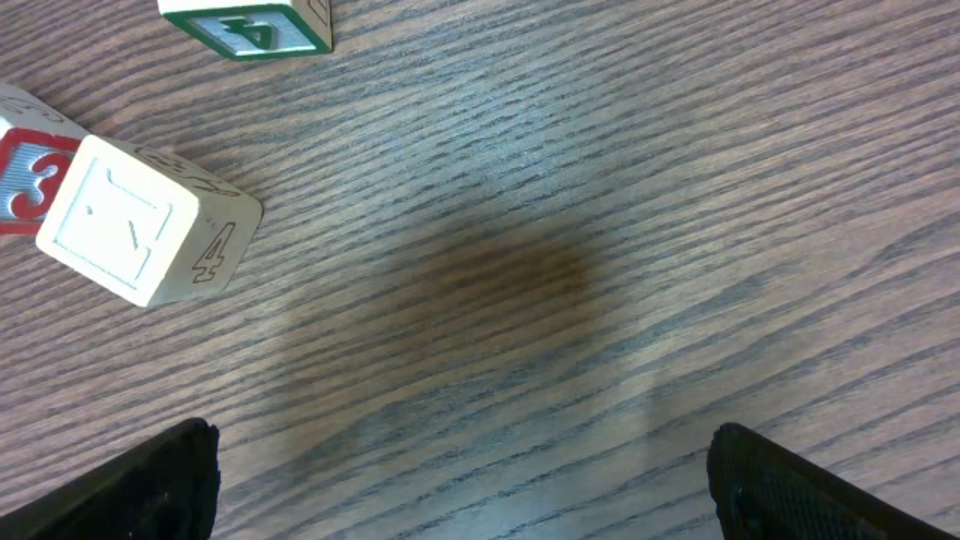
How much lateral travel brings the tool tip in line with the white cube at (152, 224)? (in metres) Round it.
left: 0.07 metres
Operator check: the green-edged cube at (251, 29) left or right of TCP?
left
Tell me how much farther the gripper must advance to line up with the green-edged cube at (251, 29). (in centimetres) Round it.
6 centimetres
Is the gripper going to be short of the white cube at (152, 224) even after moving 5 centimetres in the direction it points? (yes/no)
no
